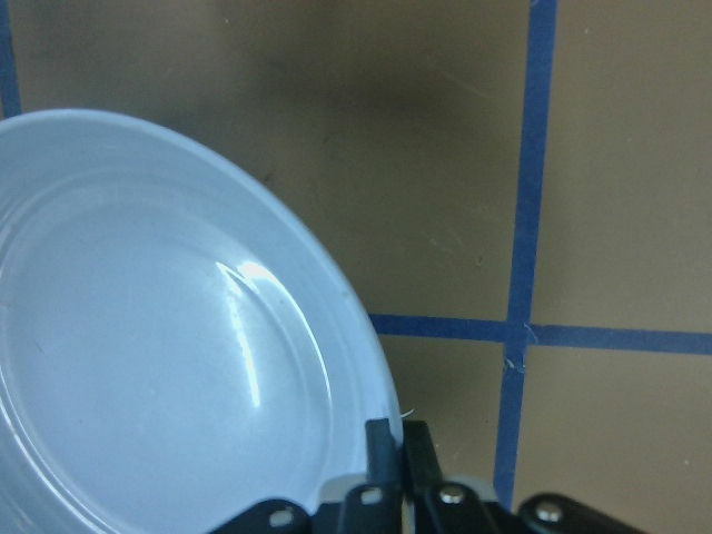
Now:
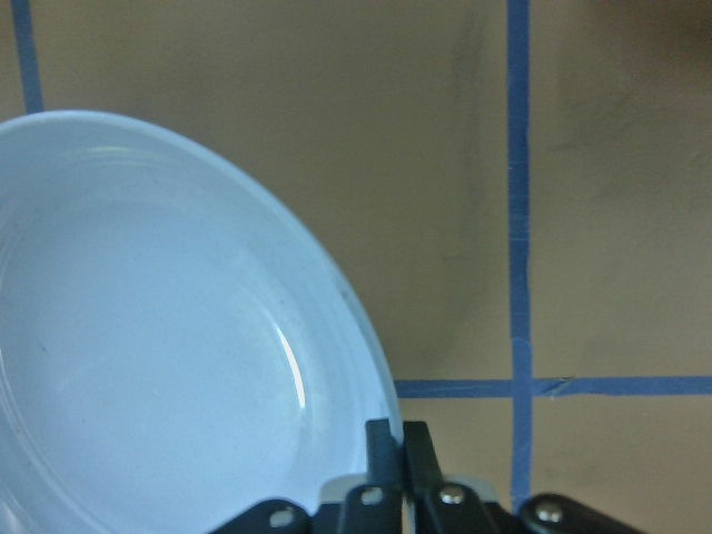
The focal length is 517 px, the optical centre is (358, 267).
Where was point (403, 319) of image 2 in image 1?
out of view
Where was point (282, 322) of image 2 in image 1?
moved
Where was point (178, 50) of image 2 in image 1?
out of view
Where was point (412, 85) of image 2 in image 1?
out of view
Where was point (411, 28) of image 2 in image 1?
out of view
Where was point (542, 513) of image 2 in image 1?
on the gripper
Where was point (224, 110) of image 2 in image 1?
out of view
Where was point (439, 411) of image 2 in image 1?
out of view
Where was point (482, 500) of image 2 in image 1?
on the gripper
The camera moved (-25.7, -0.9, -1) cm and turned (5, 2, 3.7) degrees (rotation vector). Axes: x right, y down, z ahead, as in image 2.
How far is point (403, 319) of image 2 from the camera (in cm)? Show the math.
Match in image 1: out of view, so can't triangulate
Depth: about 26.6 cm
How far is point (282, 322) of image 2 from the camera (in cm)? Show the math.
Match in image 1: it moved, so can't triangulate
Depth: about 17.1 cm
